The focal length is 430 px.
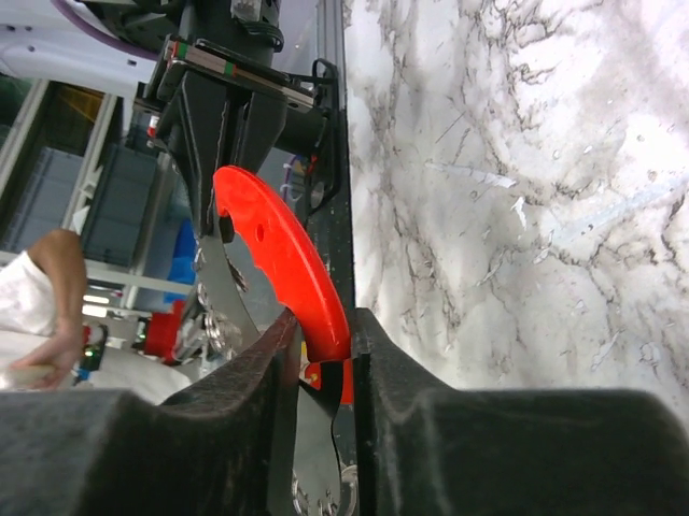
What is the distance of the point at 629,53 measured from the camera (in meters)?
0.196

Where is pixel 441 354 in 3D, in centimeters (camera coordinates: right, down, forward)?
(5.9, 5.9, 26.3)

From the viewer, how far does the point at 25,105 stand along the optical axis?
2.166 metres

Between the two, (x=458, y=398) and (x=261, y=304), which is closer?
(x=458, y=398)

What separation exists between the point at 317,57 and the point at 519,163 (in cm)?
46.4

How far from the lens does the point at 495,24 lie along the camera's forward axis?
0.283m

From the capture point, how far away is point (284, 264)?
13.7 cm

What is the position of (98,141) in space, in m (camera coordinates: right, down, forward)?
(-1.305, -0.625, 2.208)

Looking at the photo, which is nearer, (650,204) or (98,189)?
(650,204)

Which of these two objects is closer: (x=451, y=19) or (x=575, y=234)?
(x=575, y=234)

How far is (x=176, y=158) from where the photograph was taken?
0.239 m

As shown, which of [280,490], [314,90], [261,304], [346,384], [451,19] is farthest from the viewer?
[261,304]

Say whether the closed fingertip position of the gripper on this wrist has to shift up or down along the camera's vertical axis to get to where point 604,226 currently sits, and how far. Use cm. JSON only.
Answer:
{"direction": "up", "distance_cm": 3.3}

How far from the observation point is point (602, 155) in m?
0.197

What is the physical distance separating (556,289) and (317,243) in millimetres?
300

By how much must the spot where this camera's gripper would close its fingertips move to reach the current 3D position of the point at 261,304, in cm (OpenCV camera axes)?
(-11.1, 4.3, 43.3)

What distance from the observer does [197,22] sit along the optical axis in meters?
0.231

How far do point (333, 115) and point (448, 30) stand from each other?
19.2 centimetres

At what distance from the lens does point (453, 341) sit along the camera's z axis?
257 mm

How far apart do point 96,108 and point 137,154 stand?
19.02 inches

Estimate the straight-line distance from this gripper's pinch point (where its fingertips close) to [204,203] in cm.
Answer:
9.0

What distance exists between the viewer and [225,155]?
20.7 centimetres

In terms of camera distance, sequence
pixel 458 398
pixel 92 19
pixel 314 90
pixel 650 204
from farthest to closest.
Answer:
pixel 314 90 > pixel 92 19 > pixel 650 204 > pixel 458 398

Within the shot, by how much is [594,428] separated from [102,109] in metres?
2.782

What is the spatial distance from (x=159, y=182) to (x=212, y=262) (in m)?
2.313

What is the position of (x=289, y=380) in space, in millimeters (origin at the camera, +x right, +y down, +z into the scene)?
(-12, 24, 85)

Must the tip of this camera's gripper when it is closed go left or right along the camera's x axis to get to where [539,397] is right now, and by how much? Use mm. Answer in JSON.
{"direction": "right", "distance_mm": 22}
